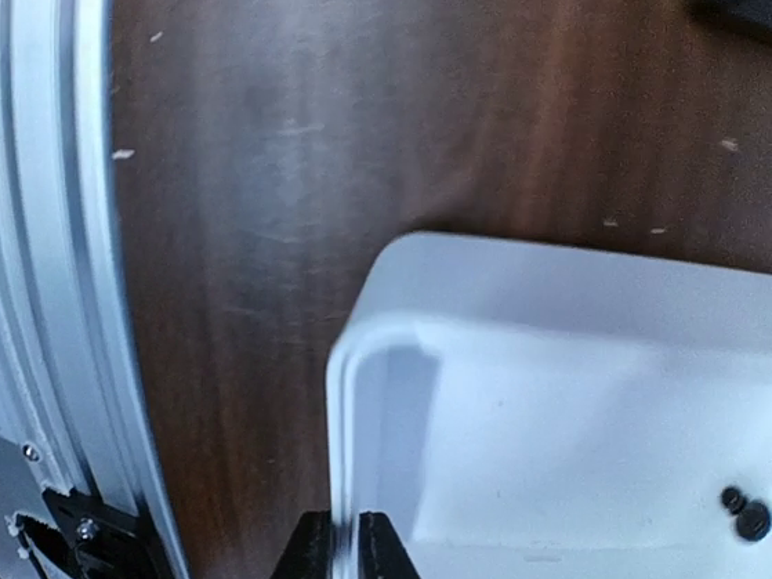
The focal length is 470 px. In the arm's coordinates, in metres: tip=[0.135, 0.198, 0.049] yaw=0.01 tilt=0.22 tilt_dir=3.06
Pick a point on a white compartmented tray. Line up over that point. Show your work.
White compartmented tray: pixel (546, 411)
Spot straight below the gripper: (344, 535)
Gap right in the image ≈ 0.046 m
Gap up in the image ≈ 0.013 m
Image right, in the arm's axes = (cos(yaw), sin(yaw)) = (cos(0.01), sin(0.01)) = (1.000, 0.010)
Image up, in the arm's axes = (-sin(yaw), cos(yaw)) = (-0.010, 1.000)
Move = gap right × image right + gap up × image up = 0.046 × (1.000, 0.010) + 0.013 × (-0.010, 1.000) = (0.046, 0.013) m
Target = tip + move = (0.135, 0.198) + (0.046, 0.013) = (0.181, 0.211) m
Distance to move = √(0.046² + 0.013²) = 0.048 m
Lined up before the move (within 0.02 m)? 0.048 ≥ 0.02, so no
